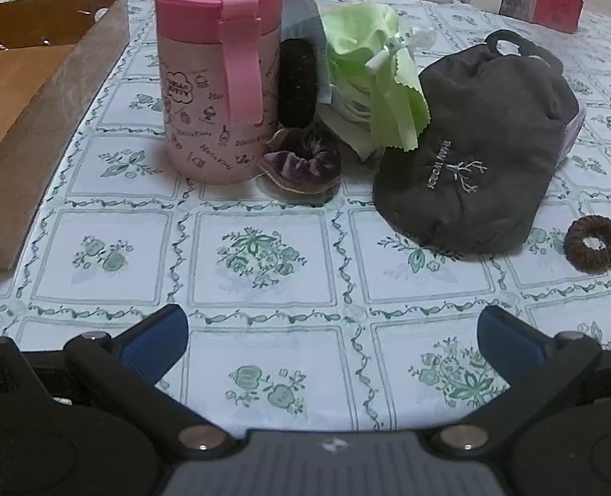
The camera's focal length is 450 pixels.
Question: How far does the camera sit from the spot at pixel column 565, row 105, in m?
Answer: About 0.259 m.

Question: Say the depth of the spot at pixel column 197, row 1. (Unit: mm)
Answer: 214 mm or so.

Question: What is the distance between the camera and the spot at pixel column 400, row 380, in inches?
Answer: The camera is 8.8 in from the spot at pixel column 400, row 380.

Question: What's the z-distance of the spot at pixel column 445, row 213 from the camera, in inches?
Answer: Approximately 10.6 in.

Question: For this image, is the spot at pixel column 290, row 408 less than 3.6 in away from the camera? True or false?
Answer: false

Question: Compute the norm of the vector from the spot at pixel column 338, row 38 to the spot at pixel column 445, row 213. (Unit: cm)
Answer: ~13.1 cm

